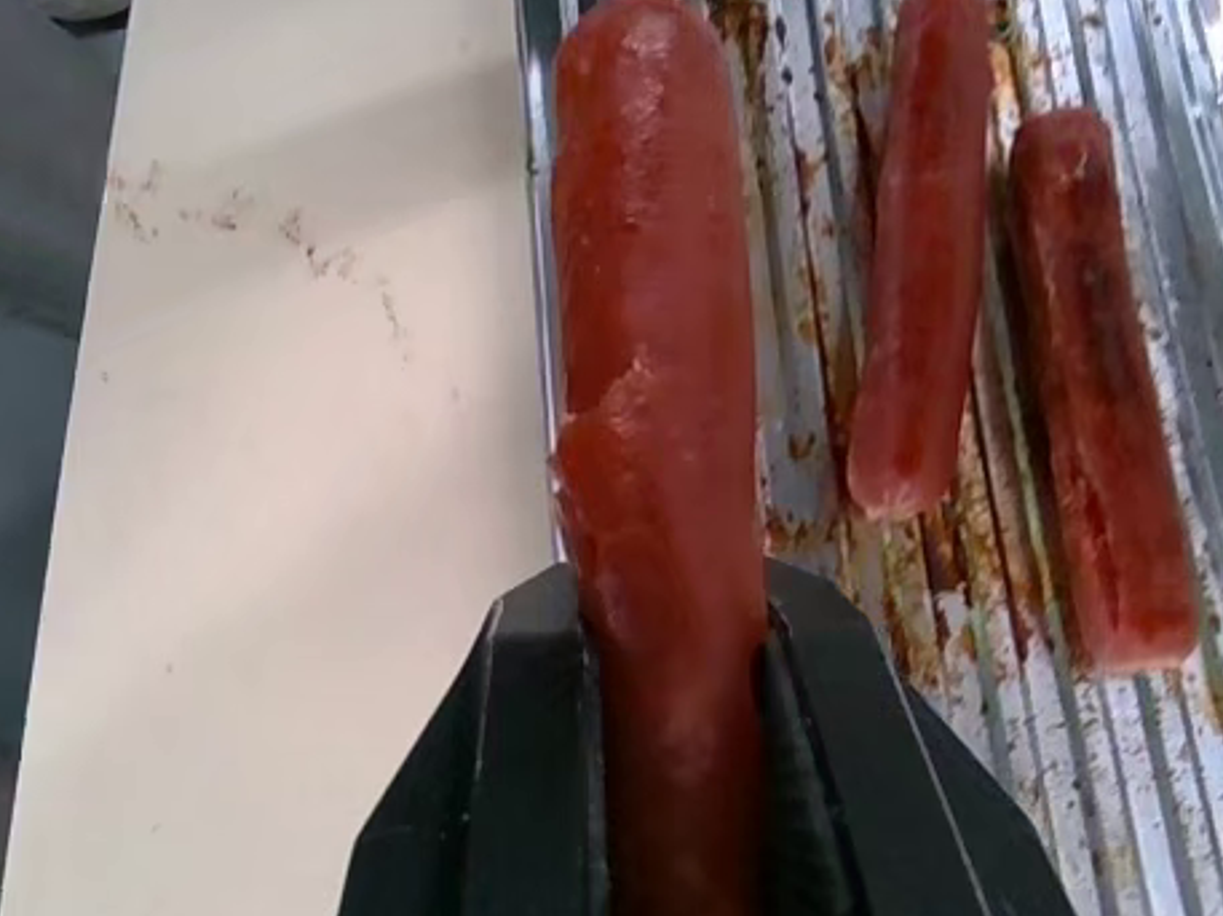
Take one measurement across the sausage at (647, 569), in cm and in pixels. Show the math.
Real size ≈ 1.4 cm
Edges: (579, 573), (763, 563)
Apparent size = √((763 - 579)² + (573 - 563)²) = 184 px
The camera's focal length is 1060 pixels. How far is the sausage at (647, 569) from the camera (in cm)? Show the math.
Depth = focal length · real size / apparent size = 1060 · 1.4 / 184 = 8.1 cm
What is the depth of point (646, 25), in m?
0.089
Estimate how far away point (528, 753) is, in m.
0.065
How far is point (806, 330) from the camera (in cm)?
18.5
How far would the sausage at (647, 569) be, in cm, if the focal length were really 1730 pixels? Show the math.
Depth = focal length · real size / apparent size = 1730 · 1.4 / 184 = 13.2 cm
